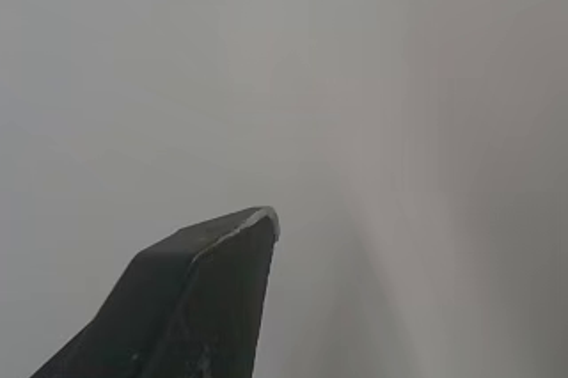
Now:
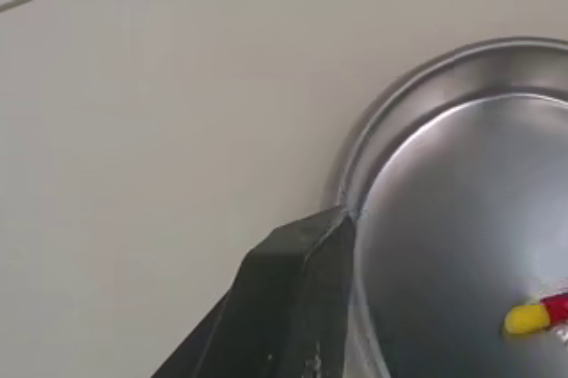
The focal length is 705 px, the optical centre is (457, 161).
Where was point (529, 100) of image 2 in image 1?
out of view
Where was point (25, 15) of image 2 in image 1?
out of view
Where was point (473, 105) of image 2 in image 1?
out of view
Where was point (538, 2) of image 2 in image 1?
out of view
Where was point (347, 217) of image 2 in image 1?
on the gripper
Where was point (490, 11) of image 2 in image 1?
out of view
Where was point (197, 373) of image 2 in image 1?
on the gripper
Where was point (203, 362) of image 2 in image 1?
on the gripper
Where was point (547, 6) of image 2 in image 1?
out of view
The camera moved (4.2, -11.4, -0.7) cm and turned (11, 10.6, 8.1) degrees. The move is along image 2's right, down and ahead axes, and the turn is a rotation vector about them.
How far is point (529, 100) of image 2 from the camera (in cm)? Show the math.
Match in image 1: out of view, so can't triangulate
Depth ≈ 21.5 cm
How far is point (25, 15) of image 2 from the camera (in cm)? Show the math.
Match in image 1: out of view, so can't triangulate
Depth ≈ 23.7 cm
